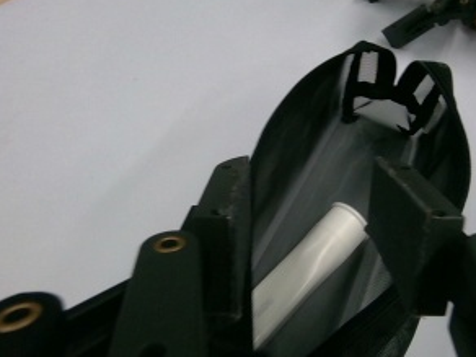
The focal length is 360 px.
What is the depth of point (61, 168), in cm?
22.7
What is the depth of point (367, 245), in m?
0.203
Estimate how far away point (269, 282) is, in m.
0.176
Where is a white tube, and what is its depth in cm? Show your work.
Pixel: (336, 235)
Edge pixels: (284, 259), (315, 288)
Size in the image = √((315 - 284)² + (288 - 259)²) = 42 px
Actual size ≈ 2.1 cm
Depth = focal length · actual size / size in the image = 360 · 2.1 / 42 = 18.0 cm
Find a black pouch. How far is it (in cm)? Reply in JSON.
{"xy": [351, 119], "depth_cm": 26.5}
